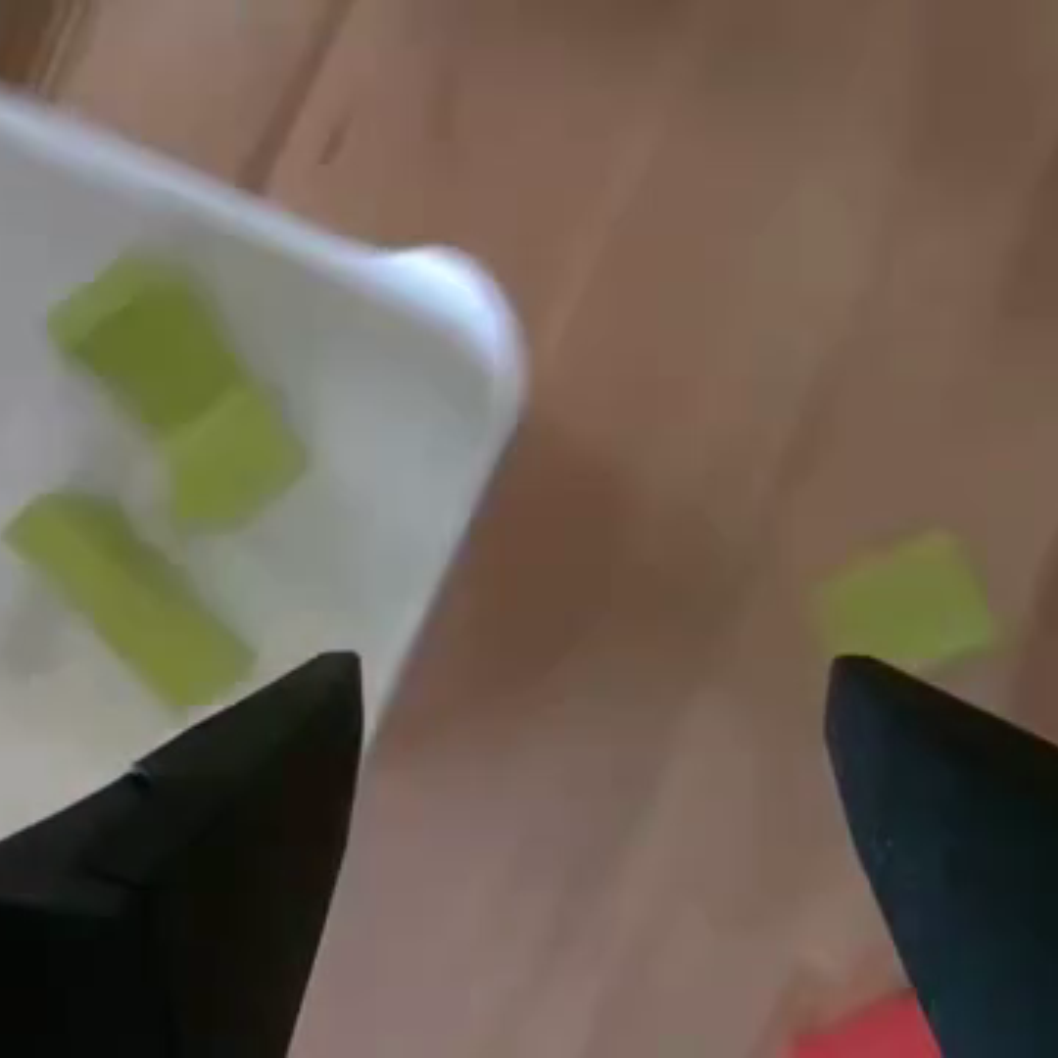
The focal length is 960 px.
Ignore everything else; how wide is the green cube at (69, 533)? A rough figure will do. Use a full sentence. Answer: The green cube at (69, 533) measures 2 cm across.
